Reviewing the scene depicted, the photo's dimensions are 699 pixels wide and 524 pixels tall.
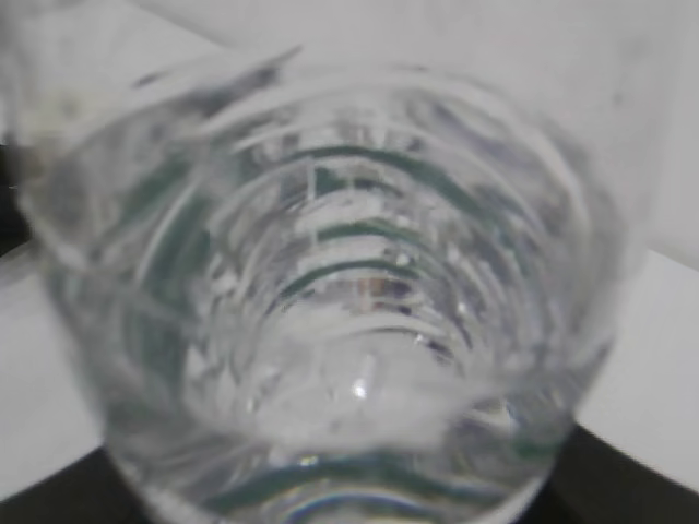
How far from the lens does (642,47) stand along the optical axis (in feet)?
1.32

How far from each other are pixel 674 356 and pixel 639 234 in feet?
0.41

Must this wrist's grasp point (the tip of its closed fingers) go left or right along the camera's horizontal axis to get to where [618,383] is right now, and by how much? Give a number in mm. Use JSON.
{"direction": "right", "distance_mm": 184}

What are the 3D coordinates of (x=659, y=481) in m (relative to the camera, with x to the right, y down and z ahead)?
(0.038, 0.030, 0.067)

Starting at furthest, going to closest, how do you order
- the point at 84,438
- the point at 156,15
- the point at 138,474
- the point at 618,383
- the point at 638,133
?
the point at 156,15
the point at 638,133
the point at 618,383
the point at 84,438
the point at 138,474

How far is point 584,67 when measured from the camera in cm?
43.6

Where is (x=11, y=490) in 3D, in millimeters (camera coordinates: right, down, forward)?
(-182, 133, 287)

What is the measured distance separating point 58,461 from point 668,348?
410 millimetres

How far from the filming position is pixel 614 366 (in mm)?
381

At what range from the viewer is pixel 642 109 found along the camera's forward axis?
42.6 centimetres

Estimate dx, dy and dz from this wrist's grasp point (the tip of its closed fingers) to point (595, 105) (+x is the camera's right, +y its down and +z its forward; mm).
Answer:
(201, -138, 322)

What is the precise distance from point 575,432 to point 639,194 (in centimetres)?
44.0

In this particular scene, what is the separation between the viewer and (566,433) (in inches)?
3.30

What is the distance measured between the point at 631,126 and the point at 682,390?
0.21 meters

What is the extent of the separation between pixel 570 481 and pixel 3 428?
34.5cm

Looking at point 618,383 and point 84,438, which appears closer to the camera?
point 84,438

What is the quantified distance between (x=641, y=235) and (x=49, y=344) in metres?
0.48

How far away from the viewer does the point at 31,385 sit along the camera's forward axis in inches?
13.13

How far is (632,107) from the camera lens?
1.408ft

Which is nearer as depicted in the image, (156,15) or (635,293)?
(635,293)

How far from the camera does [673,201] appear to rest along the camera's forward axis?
449 mm

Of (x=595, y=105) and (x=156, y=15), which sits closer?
(x=595, y=105)

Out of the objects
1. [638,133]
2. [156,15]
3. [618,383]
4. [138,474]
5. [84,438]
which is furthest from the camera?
[156,15]

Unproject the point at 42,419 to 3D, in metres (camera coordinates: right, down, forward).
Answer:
(-0.182, 0.105, 0.318)

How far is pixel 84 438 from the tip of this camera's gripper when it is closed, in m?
0.26

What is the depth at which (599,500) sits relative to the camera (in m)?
0.06

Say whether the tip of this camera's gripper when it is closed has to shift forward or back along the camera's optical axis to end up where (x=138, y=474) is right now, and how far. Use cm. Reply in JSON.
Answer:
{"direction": "back", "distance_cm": 5.0}
